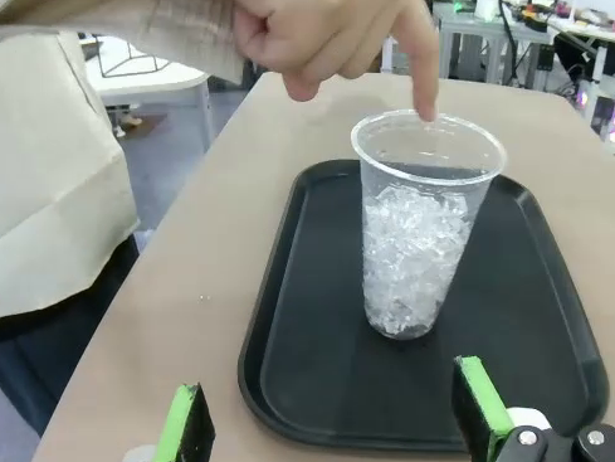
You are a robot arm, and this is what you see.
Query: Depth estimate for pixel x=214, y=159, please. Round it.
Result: That's 0.56 meters.
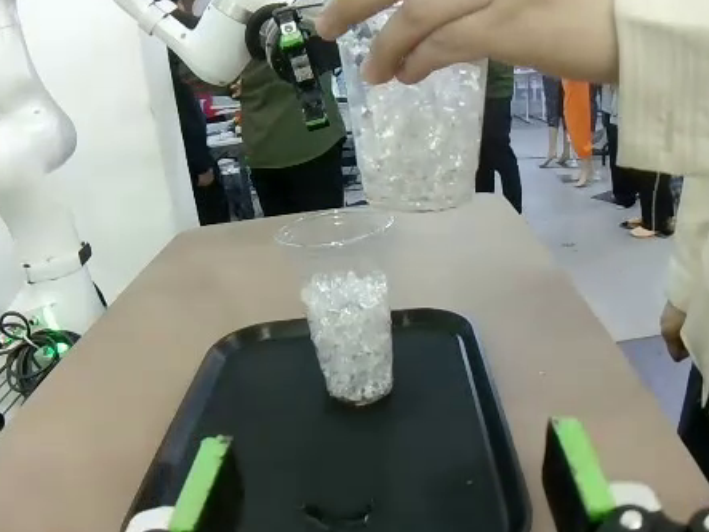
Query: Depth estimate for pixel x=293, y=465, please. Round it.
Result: That's 0.39 meters.
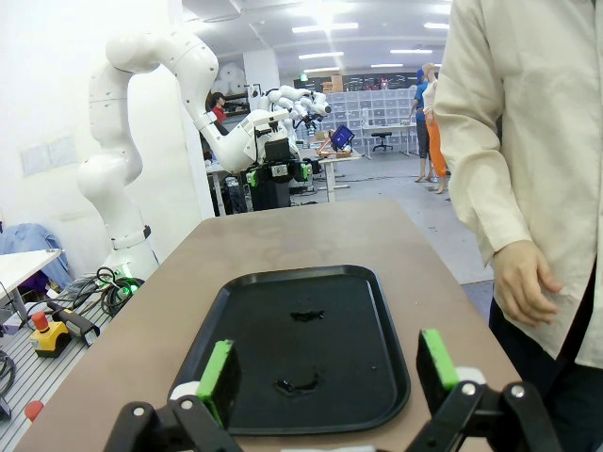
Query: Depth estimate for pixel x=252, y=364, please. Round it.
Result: That's 0.38 meters.
